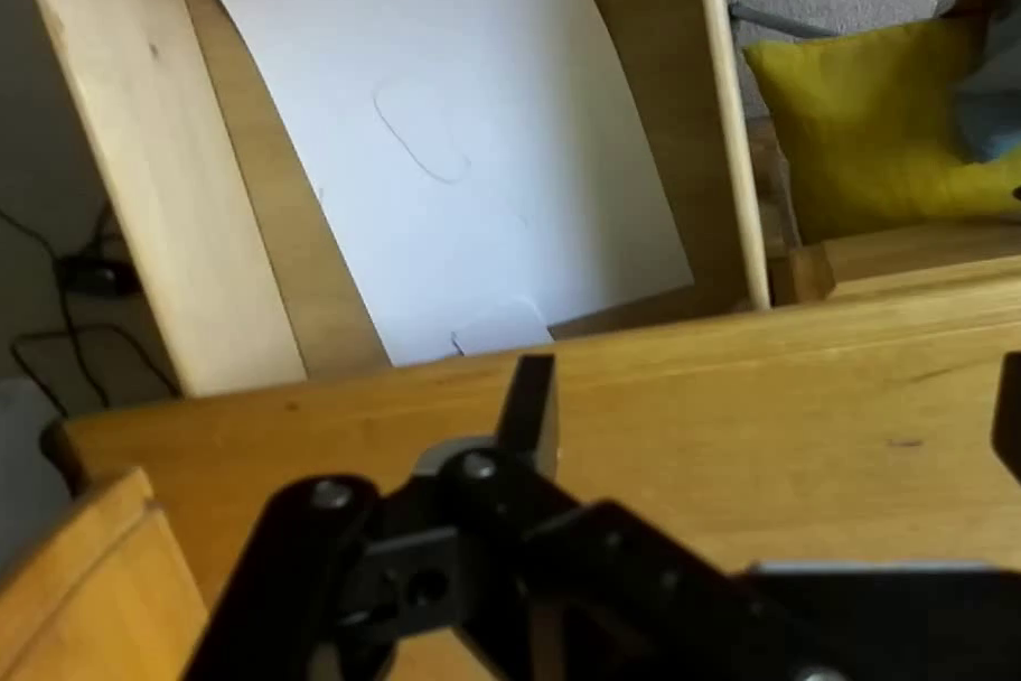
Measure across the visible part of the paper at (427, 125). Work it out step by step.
Actual size ≈ 21.3 cm
Endpoints: (311, 182), (609, 37)
Size in the image = √((609 - 311)² + (182 - 37)²) = 331 px
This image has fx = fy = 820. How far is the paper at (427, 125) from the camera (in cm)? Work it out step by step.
Depth = focal length · actual size / size in the image = 820 · 21.3 / 331 = 52.8 cm
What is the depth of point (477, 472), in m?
0.114
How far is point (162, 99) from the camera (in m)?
0.473
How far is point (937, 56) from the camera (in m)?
0.556
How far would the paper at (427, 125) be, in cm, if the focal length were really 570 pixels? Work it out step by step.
Depth = focal length · actual size / size in the image = 570 · 21.3 / 331 = 36.7 cm
